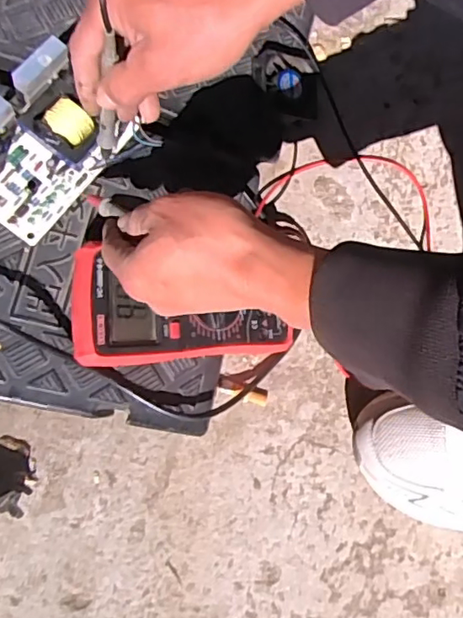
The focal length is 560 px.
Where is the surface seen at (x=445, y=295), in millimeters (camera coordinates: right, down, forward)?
(90, -6, 235)

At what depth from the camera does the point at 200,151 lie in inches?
20.07

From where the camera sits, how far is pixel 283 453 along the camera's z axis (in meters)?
0.505

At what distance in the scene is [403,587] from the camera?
486mm

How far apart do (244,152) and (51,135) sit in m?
0.188

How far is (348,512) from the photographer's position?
49.6cm

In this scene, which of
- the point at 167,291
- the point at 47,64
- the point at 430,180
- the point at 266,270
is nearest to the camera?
the point at 266,270

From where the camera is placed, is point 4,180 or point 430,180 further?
point 430,180

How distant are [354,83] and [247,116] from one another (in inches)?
5.09

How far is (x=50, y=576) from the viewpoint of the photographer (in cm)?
49.4

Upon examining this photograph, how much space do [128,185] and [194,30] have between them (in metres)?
0.202

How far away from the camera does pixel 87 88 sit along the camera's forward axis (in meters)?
0.348

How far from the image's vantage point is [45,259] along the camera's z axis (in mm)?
452

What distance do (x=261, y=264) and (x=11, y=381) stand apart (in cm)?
24.5

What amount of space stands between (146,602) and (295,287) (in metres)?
0.336

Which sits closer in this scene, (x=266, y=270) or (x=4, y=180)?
(x=266, y=270)

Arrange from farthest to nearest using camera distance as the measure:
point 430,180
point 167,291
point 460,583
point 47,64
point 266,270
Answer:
point 430,180 > point 460,583 > point 47,64 > point 167,291 > point 266,270

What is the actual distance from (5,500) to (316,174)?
15.38 inches

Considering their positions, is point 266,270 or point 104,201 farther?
point 104,201

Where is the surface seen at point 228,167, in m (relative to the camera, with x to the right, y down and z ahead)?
(-0.003, -0.132, 0.515)

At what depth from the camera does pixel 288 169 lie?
0.539 m

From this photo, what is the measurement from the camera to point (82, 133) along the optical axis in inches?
16.94

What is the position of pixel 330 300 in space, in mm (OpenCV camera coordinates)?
(47, -5, 265)
